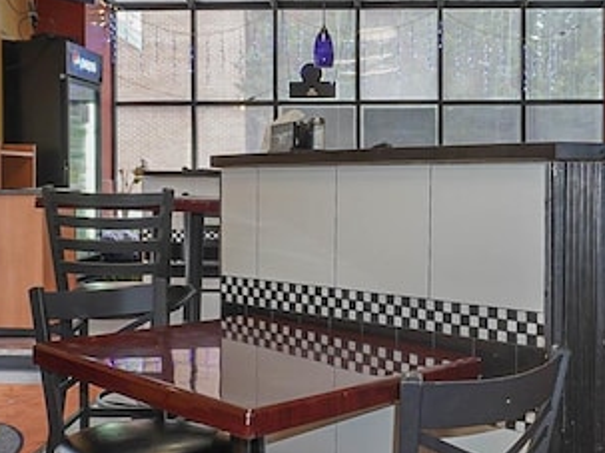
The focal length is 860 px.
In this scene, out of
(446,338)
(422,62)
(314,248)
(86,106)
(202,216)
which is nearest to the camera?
(446,338)

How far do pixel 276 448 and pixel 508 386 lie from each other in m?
1.40

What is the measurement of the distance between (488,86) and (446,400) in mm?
8316

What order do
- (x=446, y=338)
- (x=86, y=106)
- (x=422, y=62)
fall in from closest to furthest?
(x=446, y=338) → (x=86, y=106) → (x=422, y=62)

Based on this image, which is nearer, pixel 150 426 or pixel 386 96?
pixel 150 426

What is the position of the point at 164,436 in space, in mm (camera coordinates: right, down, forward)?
(-357, 550, 2318)

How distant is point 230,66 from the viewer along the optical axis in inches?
374

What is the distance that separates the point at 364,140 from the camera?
9.34 meters

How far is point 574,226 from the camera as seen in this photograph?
186 centimetres

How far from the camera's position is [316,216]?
8.20 feet

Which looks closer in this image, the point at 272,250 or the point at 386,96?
the point at 272,250

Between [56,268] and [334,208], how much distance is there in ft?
4.95

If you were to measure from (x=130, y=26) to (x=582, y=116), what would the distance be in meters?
5.04

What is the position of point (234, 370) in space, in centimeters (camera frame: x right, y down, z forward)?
(-14, 30, 181)

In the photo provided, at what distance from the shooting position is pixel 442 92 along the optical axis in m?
9.24

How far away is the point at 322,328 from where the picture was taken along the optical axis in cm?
242

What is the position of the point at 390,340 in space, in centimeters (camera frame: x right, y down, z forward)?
(23, 29, 221)

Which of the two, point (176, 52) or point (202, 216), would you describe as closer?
point (202, 216)

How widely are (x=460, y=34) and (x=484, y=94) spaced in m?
0.71

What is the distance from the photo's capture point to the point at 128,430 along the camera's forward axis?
239 cm

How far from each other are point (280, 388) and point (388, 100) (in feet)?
26.0

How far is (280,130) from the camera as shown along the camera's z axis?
12.9 feet

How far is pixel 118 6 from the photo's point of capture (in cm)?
955
